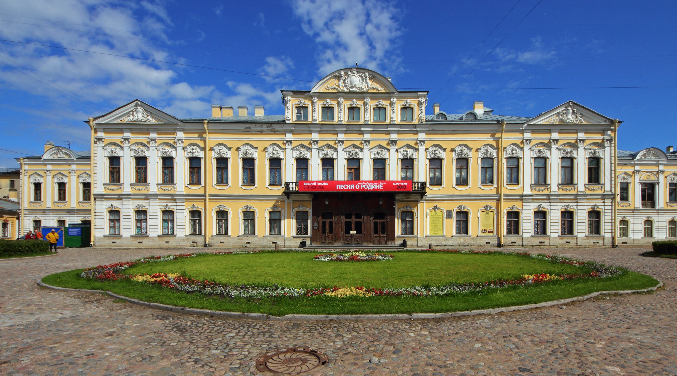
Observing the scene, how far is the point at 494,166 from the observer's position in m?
28.3

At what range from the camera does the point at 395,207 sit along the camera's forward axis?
28478 millimetres

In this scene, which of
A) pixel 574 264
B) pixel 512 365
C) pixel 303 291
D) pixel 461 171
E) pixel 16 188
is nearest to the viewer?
pixel 512 365

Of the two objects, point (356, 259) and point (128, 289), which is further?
point (356, 259)

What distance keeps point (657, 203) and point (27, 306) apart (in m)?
40.9

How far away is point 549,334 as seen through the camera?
22.4ft

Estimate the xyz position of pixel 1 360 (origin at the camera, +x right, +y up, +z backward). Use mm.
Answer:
(-5374, -2750, -6091)

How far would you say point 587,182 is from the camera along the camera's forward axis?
27558 mm

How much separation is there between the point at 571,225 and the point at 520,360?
27.3 meters

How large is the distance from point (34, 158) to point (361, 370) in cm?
3879

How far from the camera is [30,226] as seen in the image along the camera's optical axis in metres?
32.9

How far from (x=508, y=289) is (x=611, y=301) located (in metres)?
2.62

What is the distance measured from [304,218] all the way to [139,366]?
76.5 feet

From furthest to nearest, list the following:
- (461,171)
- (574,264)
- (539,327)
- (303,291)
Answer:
(461,171) → (574,264) → (303,291) → (539,327)

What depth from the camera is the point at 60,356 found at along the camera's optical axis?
6170 mm

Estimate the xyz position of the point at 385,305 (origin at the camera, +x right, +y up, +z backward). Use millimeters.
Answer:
(1159, -2831, -8649)

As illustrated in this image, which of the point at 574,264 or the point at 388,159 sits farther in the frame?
the point at 388,159

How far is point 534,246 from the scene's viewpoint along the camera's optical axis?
1078 inches

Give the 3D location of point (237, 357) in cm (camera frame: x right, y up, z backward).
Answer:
(-164, -277, -604)

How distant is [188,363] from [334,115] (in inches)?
986

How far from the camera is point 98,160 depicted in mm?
29714

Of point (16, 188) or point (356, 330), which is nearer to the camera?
point (356, 330)

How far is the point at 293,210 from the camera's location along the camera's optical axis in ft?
95.3
